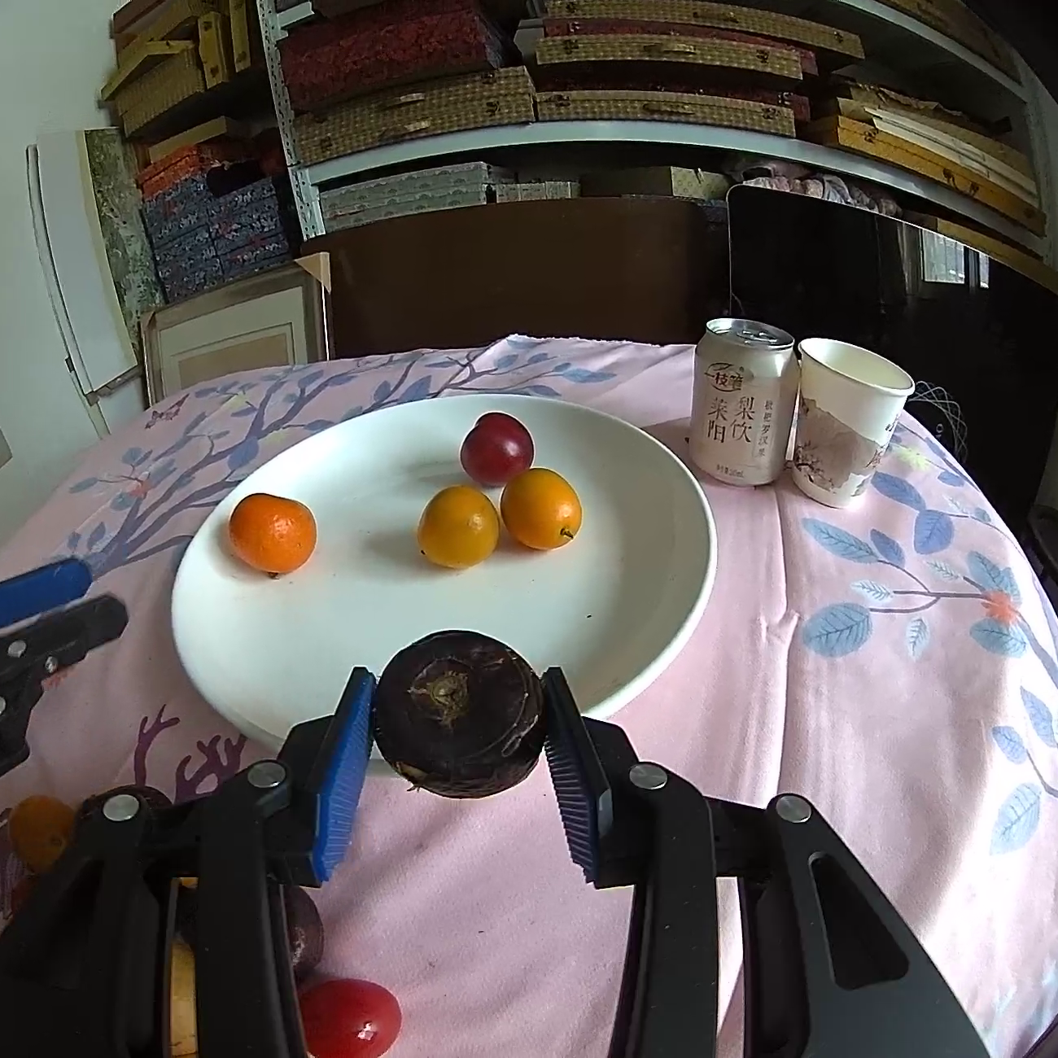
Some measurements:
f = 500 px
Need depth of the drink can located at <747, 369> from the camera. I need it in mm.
The drink can located at <747, 369> sits about 219mm away.
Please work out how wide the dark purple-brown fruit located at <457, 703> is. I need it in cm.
I'd put it at 3.8cm.
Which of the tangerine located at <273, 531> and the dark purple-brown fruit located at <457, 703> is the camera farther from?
The tangerine lies farther out.
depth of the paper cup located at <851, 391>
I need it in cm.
That's 18.4cm.
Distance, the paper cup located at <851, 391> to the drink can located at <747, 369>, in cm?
That's roughly 5.9cm.
